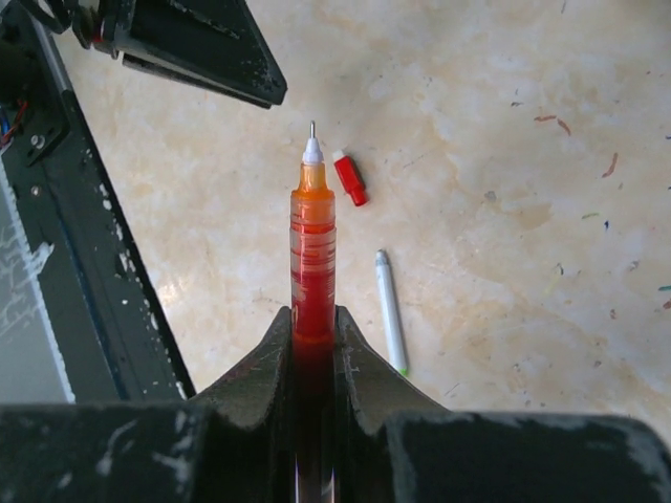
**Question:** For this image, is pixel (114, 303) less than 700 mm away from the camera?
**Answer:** Yes.

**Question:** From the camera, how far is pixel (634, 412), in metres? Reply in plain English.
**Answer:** Pixel (634, 412) is at a depth of 0.237 m.

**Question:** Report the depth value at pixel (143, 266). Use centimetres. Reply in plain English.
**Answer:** Seen from the camera, pixel (143, 266) lies at a depth of 40.1 cm.

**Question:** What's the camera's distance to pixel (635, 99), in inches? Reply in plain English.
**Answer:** Pixel (635, 99) has a depth from the camera of 9.8 in.

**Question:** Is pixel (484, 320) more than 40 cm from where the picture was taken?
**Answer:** No.

